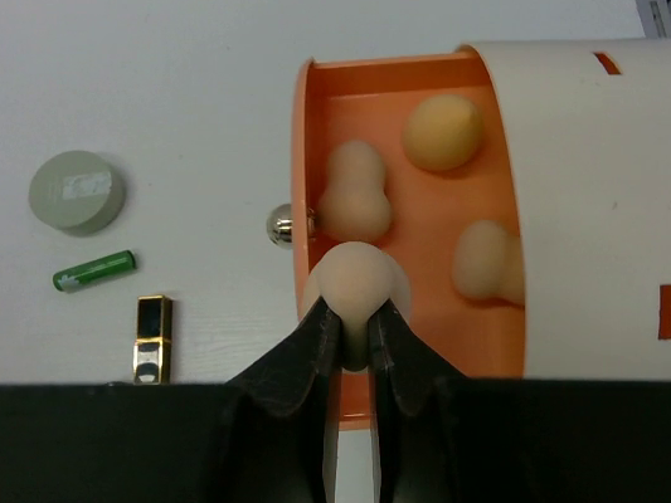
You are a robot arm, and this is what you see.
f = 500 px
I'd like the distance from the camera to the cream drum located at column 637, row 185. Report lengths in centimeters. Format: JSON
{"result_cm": 18.7}

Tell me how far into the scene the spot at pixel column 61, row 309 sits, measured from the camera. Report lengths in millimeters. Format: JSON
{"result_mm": 448}

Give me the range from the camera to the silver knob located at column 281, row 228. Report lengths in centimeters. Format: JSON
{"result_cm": 23.7}

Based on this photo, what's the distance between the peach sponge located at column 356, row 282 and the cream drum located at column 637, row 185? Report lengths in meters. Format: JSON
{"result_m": 0.131}

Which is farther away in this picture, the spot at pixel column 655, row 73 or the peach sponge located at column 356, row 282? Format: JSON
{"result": "spot at pixel column 655, row 73"}

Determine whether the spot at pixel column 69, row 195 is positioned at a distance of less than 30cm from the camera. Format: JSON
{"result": false}

